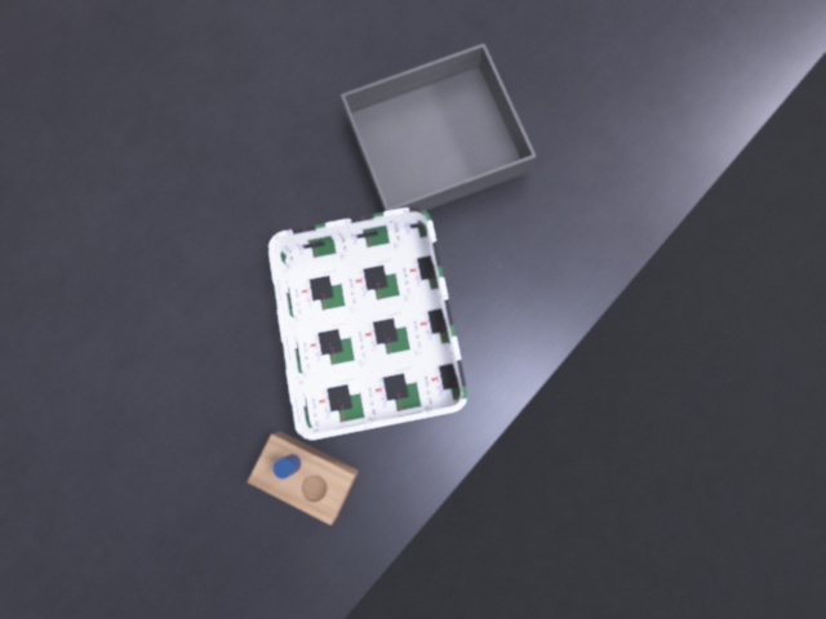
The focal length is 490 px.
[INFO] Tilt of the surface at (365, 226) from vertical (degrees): 1
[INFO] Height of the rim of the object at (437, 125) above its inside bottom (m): 0.03
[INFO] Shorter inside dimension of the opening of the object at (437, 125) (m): 0.12
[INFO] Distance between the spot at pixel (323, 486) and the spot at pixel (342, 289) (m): 0.17
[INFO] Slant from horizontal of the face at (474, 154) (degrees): 0
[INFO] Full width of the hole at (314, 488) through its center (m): 0.02
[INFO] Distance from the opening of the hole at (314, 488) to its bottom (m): 0.01
